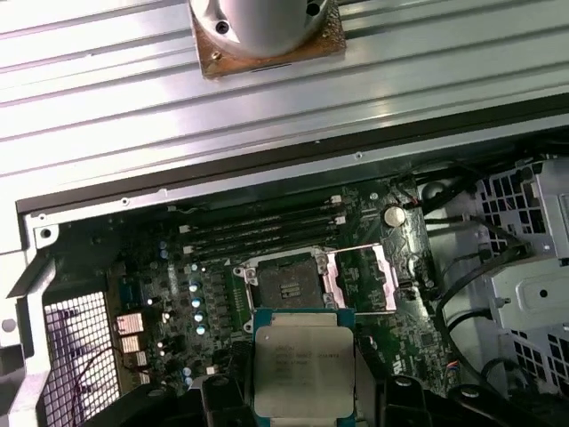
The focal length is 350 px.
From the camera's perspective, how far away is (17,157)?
379 millimetres

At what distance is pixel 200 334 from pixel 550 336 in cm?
30.5

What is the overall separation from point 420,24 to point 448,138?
0.825ft

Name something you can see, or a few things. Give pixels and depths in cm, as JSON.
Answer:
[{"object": "cpu", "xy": [302, 364], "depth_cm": 14.9}]

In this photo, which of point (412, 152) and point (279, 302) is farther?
point (279, 302)

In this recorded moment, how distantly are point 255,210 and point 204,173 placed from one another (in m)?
0.150

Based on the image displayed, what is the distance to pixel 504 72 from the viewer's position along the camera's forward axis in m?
0.374

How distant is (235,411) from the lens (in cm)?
9.2

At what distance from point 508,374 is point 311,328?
0.314 m

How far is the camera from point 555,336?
0.932 feet

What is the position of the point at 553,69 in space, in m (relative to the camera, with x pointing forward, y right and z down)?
(0.371, 0.288, -0.157)

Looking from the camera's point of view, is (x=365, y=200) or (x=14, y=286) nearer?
(x=14, y=286)

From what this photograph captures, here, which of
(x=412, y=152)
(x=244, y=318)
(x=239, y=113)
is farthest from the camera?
(x=239, y=113)

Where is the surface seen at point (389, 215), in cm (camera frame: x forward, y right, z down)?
(34.4, 10.5, -0.1)

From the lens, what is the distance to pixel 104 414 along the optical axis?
0.312ft

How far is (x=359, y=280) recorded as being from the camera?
346 mm

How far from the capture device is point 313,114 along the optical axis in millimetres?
379

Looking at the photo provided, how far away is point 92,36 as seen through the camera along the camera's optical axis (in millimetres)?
389
